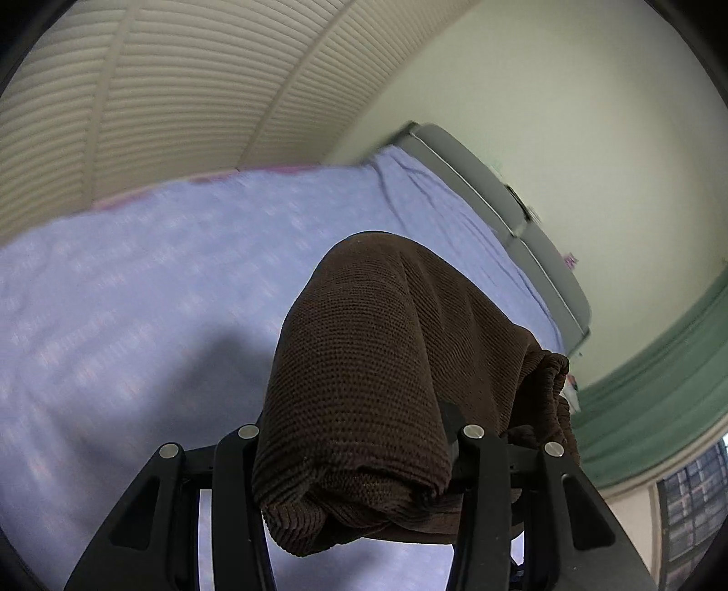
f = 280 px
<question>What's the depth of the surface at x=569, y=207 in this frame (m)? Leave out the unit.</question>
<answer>1.433</answer>
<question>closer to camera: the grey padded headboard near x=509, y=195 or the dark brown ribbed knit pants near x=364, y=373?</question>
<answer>dark brown ribbed knit pants</answer>
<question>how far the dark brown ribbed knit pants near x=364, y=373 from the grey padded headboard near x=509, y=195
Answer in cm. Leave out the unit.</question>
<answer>181.3</answer>
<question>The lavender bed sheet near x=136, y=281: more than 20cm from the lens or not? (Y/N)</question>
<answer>Y</answer>
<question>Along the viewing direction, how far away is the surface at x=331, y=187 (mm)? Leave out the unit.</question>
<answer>785</answer>
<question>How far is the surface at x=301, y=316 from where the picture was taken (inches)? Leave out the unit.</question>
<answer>4.0</answer>
